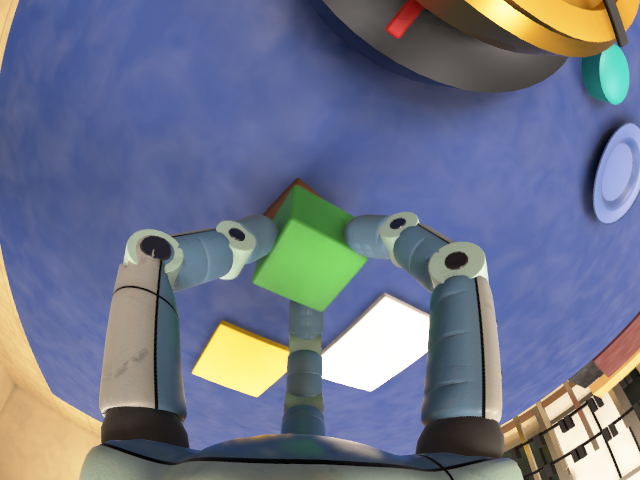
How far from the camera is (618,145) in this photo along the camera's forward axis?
170mm

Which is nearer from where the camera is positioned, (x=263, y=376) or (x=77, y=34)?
(x=77, y=34)

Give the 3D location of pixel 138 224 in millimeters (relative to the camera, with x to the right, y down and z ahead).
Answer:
(-160, -14, 219)

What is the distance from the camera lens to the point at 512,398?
450 mm

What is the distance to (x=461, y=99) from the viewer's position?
0.171 metres

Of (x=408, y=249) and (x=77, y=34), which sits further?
(x=77, y=34)

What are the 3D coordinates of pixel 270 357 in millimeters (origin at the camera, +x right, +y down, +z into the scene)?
(-56, 133, 303)

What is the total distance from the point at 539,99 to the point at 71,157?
40.0 cm

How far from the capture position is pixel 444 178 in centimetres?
20.3

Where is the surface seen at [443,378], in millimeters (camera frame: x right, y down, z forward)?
(26, 29, 52)

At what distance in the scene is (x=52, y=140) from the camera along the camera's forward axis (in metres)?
0.169

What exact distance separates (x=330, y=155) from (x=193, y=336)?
9.90 inches

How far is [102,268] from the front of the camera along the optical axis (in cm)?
24.5

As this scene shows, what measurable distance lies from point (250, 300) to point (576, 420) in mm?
4094

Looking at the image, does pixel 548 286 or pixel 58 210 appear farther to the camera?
pixel 548 286

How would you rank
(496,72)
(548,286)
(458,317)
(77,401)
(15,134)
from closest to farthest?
(458,317) → (496,72) → (15,134) → (548,286) → (77,401)

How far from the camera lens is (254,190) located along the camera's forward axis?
0.679 feet

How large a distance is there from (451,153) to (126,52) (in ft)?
0.833

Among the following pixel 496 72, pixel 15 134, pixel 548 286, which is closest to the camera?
pixel 496 72

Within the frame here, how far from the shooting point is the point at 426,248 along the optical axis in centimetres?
8.7

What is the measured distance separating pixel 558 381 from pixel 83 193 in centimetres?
89.7

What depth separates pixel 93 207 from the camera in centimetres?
20.8

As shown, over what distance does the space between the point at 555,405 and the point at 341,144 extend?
4.196 meters
